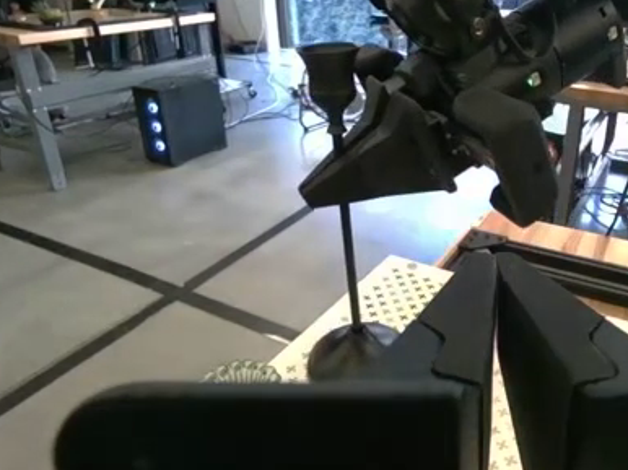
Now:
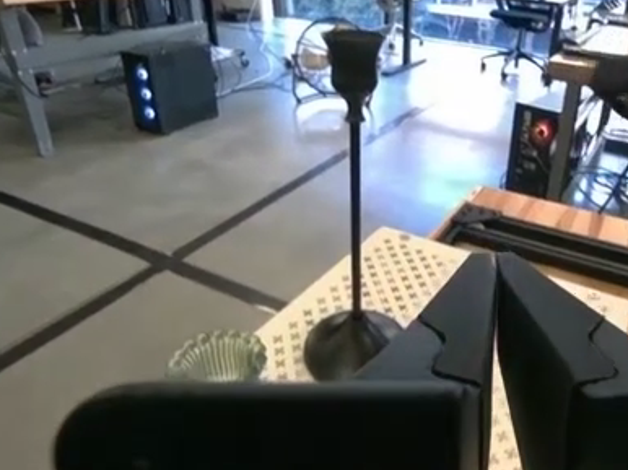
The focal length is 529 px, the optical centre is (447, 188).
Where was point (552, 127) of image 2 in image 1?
[557, 149]
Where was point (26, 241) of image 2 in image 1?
[39, 275]
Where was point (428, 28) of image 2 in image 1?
hidden
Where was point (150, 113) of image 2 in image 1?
[160, 145]
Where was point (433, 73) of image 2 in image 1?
hidden
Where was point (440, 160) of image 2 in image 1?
hidden
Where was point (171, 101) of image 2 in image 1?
[181, 133]
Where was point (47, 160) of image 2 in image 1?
[60, 194]
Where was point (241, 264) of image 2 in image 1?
[251, 293]
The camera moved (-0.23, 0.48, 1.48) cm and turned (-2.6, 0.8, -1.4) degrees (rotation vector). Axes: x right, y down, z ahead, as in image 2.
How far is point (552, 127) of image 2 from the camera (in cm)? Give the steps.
In image 1: (557, 149)
Lens distortion: small
Corrected for the turn = (557, 149) rotated by (2.6, -0.8, 1.4) degrees = (551, 128)
Parallax in x = 551 - 552 = -1 px, too small to triangulate
Depth by eye ~ 247.6 cm
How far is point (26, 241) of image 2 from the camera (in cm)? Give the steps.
In image 1: (39, 275)
Lens distortion: small
Corrected for the turn = (39, 275) rotated by (2.6, -0.8, 1.4) degrees = (28, 241)
Parallax in x = 28 - 26 = 2 px, too small to triangulate
Depth by eye ~ 215.7 cm
